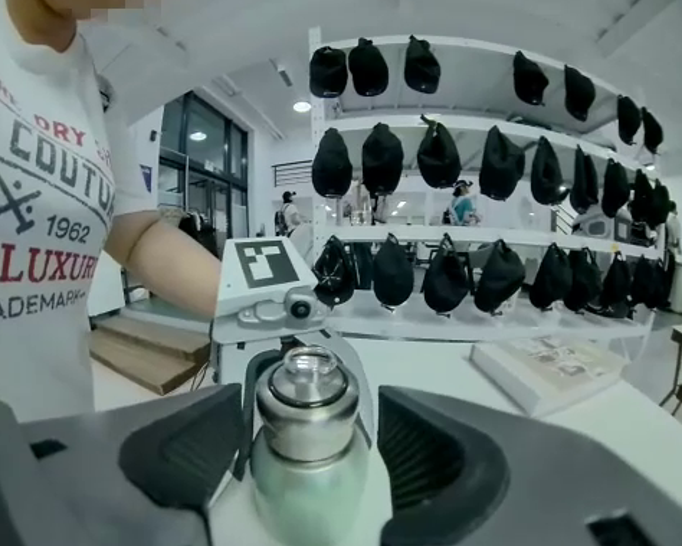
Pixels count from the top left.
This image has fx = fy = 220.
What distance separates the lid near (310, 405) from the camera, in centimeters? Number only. 8.4
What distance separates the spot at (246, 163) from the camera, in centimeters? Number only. 540.2
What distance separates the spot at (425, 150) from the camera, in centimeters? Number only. 68.8
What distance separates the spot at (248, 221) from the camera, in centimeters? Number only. 573.6
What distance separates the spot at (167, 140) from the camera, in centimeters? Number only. 292.9
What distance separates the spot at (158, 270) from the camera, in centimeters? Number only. 23.6
